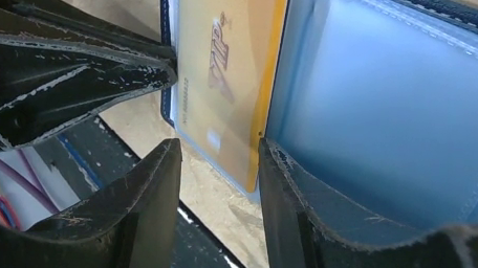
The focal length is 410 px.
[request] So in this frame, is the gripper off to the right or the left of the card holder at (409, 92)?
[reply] Left.
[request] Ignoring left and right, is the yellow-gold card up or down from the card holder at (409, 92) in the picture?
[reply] Up.
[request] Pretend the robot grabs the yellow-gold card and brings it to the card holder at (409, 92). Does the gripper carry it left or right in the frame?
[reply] Right.
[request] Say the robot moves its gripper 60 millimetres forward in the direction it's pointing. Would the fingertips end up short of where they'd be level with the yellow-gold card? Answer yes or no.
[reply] No.
